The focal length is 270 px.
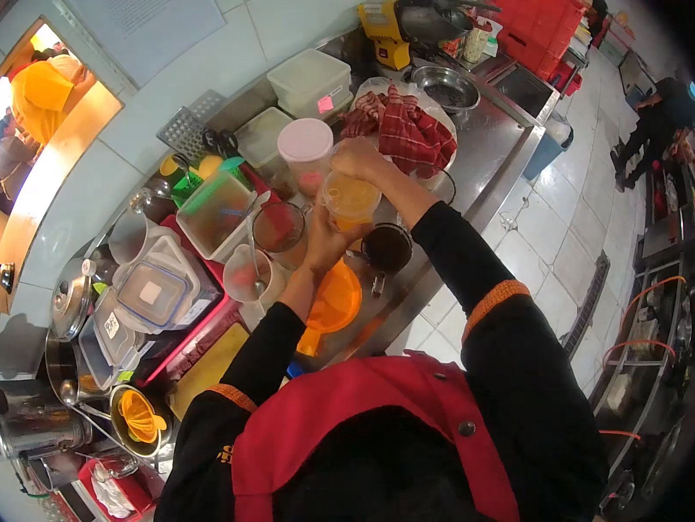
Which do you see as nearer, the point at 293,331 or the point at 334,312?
the point at 293,331

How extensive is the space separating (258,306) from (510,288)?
0.38m

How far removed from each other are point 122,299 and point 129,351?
10.1cm

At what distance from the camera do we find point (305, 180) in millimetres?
548

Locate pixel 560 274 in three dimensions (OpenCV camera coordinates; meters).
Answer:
(1.415, 0.082, 1.355)

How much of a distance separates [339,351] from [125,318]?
406mm

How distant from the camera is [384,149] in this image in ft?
1.61

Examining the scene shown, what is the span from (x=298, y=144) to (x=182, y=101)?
31.1cm

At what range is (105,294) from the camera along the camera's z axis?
14.07 inches

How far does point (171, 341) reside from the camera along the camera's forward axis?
490mm

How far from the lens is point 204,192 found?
45.4cm

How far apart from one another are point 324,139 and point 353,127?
4.44 inches

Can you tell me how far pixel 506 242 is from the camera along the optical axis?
1424 mm

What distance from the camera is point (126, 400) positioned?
1.379 feet

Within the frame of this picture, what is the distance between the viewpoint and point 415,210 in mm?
332

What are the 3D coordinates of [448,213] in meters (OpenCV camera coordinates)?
(0.129, -0.060, 0.320)

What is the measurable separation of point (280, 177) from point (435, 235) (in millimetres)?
398

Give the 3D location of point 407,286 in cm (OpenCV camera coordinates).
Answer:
(12.6, 5.2, 55.3)

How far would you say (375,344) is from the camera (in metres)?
0.49
